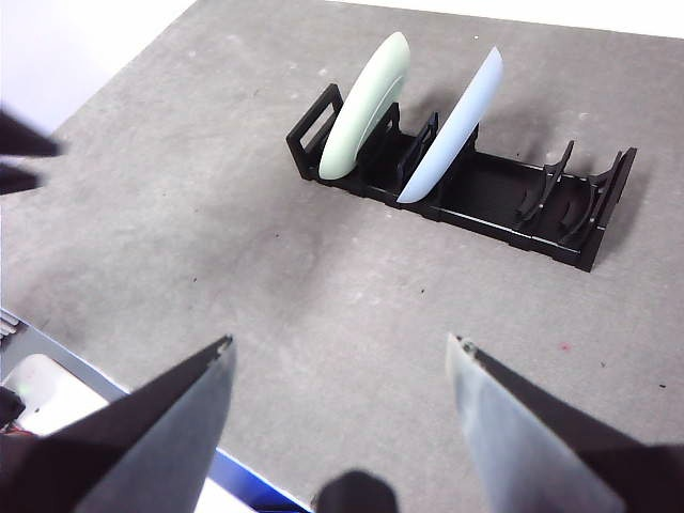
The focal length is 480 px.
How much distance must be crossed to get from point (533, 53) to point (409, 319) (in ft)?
1.556

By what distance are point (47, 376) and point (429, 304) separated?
0.479 meters

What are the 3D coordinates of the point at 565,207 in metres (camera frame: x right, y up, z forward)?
(0.253, 0.056, 0.569)

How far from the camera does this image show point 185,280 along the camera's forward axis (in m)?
0.640

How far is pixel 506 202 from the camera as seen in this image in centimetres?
59.4

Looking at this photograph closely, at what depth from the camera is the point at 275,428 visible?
50.8 cm

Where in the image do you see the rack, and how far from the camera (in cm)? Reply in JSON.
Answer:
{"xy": [502, 204], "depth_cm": 59.4}

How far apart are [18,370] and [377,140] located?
550 mm

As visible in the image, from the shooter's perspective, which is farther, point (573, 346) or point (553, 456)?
point (573, 346)

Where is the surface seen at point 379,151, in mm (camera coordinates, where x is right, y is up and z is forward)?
(40, 142, 657)

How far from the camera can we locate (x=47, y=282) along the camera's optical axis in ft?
2.257

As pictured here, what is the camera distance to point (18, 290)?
27.24 inches

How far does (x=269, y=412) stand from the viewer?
1.701ft

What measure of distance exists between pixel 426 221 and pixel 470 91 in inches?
7.54

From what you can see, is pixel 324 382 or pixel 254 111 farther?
pixel 254 111

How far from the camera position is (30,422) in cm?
57.0

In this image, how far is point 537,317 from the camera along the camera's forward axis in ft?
1.686

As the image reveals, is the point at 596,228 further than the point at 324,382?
No
